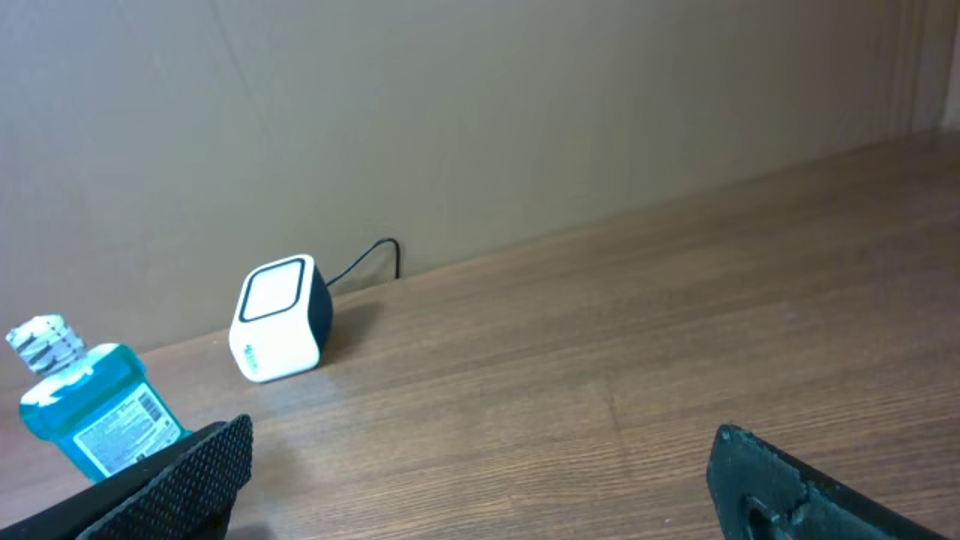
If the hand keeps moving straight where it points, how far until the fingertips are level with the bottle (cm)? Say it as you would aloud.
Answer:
twenty centimetres
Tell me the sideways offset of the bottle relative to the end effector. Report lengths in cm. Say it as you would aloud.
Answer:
left: twenty-seven centimetres
